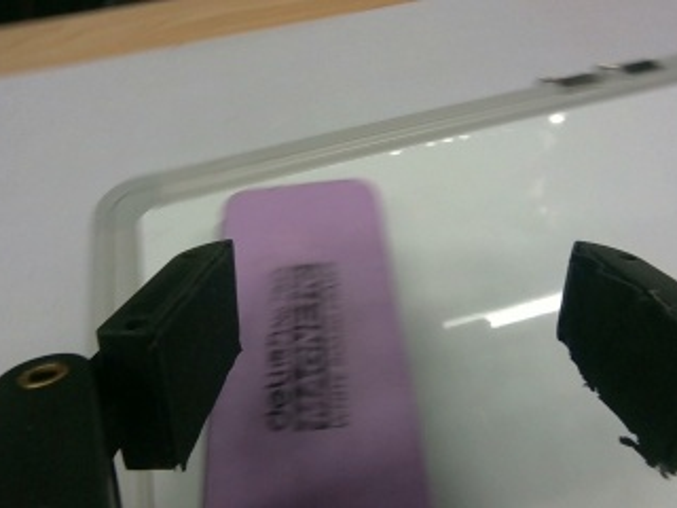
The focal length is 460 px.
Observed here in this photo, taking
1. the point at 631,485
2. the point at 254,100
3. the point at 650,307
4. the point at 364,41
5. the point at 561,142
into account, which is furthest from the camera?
the point at 364,41

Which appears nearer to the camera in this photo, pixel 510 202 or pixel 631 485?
pixel 631 485

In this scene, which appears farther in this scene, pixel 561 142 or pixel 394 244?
pixel 561 142

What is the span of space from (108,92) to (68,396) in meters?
0.233

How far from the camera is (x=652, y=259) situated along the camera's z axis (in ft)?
0.519

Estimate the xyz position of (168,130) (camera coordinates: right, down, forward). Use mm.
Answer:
(-82, -60, 226)

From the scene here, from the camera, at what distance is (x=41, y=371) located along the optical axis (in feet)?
0.206

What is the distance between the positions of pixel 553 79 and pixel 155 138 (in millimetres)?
199

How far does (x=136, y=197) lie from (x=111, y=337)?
0.138m

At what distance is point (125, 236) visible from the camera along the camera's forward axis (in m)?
0.176

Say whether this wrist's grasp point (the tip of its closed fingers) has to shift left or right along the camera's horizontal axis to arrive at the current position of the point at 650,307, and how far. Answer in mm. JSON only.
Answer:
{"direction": "right", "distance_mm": 29}

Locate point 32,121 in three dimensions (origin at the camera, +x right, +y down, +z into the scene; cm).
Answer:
(-15.5, -6.7, 23.8)

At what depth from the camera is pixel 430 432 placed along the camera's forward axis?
0.132 meters

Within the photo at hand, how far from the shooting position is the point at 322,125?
21.9 cm

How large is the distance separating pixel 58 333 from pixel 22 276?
0.034 m

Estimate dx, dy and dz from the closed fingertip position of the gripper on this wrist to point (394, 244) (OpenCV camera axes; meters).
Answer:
(0.006, -0.011, 0.056)

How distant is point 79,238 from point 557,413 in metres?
0.190

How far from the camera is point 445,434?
0.432 feet

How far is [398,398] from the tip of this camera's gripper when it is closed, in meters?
0.037

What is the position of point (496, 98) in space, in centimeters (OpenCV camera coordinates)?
(7.3, -7.2, 20.8)

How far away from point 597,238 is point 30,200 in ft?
0.774

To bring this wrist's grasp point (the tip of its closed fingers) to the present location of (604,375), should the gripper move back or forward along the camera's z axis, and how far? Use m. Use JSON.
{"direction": "back", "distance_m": 0.041}

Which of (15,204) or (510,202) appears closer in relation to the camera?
(510,202)

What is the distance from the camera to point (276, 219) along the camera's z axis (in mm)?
167

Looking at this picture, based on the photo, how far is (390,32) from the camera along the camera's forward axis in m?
0.261

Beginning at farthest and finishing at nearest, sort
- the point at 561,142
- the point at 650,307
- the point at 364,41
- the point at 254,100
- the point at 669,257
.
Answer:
the point at 364,41
the point at 254,100
the point at 561,142
the point at 669,257
the point at 650,307

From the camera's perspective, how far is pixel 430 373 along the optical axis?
0.142 m
